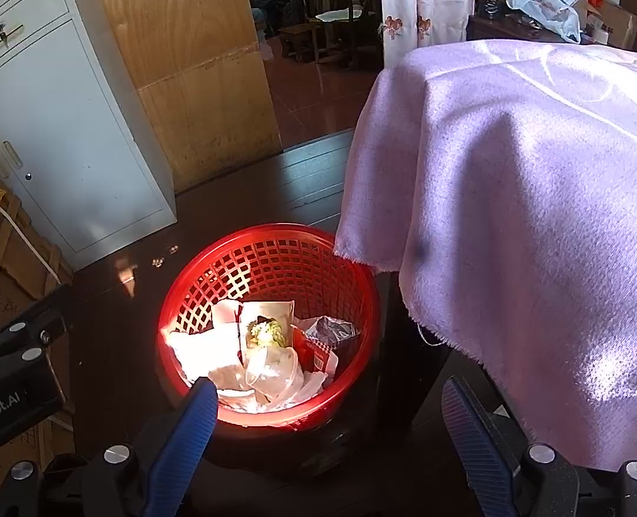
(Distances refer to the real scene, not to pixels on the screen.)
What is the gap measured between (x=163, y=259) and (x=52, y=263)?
1.388 feet

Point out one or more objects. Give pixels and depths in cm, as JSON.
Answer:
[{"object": "pink cloth", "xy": [594, 240], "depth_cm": 9.0}, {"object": "red plastic basket", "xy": [271, 258], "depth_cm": 40.0}]

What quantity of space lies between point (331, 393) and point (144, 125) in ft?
4.260

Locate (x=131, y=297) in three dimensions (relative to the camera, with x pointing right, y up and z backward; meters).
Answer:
(-0.616, -0.117, -1.071)

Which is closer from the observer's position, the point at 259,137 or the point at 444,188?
the point at 444,188

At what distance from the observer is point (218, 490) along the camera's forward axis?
2.197 feet

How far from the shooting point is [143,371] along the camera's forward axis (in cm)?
89.3

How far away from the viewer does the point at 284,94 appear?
7.162 ft

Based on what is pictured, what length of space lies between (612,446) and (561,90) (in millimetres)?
160

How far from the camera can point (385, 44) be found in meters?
1.472

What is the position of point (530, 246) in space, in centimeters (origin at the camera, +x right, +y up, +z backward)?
(7.4, 0.5, -11.2)

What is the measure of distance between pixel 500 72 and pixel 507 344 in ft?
0.429

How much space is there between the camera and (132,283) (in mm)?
1110

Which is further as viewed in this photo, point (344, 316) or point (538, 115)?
point (344, 316)

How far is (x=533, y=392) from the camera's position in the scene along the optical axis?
11.8 centimetres

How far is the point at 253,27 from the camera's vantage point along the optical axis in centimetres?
120.9

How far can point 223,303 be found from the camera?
15.38 inches

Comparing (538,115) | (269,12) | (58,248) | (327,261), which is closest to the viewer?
(538,115)
